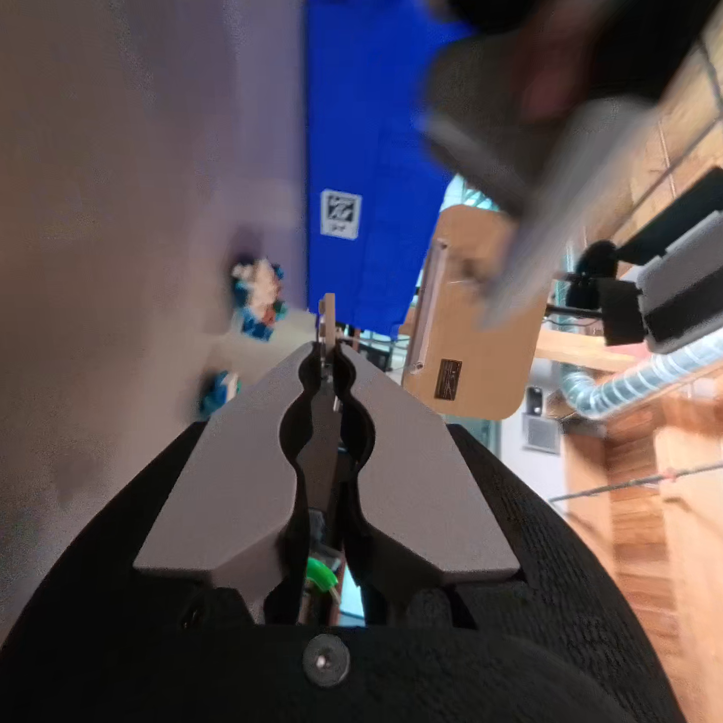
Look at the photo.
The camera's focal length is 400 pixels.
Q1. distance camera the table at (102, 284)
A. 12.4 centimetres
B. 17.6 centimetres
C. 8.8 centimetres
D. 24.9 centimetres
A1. C. 8.8 centimetres

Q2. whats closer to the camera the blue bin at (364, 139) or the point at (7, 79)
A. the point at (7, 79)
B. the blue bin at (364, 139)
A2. A. the point at (7, 79)

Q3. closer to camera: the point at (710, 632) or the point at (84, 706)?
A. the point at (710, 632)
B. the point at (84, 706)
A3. B. the point at (84, 706)

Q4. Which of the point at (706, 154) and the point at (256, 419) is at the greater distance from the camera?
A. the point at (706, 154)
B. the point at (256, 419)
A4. A. the point at (706, 154)

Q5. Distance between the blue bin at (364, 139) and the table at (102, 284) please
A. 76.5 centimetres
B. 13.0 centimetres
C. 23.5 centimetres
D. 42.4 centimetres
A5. C. 23.5 centimetres

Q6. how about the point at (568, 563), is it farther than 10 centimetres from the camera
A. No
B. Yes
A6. A. No

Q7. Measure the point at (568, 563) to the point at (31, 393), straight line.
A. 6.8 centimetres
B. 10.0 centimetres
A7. B. 10.0 centimetres

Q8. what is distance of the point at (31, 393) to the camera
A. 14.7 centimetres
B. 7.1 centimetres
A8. B. 7.1 centimetres

